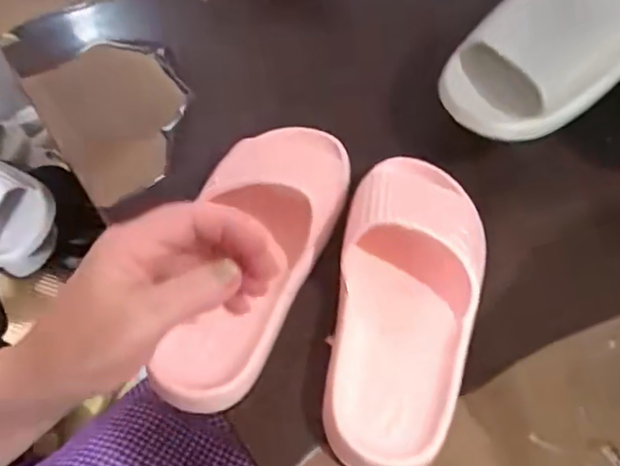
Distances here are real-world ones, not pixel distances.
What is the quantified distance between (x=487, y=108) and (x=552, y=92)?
50 millimetres

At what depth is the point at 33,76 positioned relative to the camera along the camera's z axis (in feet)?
1.742

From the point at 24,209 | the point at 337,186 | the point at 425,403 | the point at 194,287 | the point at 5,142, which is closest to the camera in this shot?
the point at 194,287

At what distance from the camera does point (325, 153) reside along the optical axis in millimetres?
436

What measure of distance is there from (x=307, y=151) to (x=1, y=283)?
0.485m

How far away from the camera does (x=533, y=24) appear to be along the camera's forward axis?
1.453 ft

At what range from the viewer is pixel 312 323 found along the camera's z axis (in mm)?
422

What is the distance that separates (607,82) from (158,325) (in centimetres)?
39.1

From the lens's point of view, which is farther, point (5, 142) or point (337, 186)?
point (5, 142)

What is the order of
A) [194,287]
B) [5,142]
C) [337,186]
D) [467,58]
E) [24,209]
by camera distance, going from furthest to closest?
[5,142] → [24,209] → [467,58] → [337,186] → [194,287]

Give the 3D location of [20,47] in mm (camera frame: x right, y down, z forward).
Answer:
(-275, -176, 540)

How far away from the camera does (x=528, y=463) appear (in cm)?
34.7

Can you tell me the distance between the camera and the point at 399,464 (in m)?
0.325

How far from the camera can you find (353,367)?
0.359 metres

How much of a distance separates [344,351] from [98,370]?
0.520 feet

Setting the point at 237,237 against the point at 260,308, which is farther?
the point at 260,308

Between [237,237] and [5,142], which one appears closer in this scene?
[237,237]

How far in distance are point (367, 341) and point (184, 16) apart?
0.465m

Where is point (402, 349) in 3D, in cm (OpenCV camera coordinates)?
(6.0, 7.6, 37.0)

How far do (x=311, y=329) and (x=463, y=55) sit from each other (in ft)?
0.840

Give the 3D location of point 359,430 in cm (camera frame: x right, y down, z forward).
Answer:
(2.9, 11.6, 33.5)

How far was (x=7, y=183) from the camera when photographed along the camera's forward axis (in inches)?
26.32

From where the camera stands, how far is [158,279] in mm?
276
